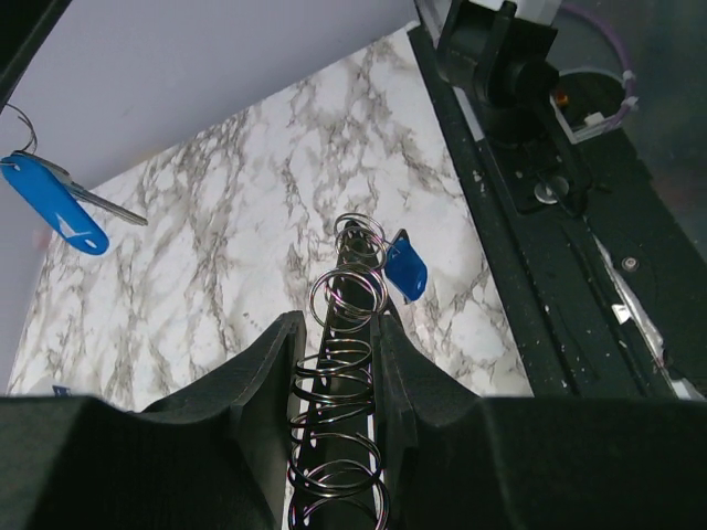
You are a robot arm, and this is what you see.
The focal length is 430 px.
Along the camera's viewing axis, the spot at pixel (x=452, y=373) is 37.8 centimeters out.
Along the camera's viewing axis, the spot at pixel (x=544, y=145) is 42.6 centimeters out.
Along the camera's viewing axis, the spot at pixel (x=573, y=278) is 37.0 centimeters out.
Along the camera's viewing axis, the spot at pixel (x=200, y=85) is 68.4 centimeters out.
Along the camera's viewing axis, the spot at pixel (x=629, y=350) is 33.0 centimeters out.
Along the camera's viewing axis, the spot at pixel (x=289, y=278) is 50.1 centimeters out.
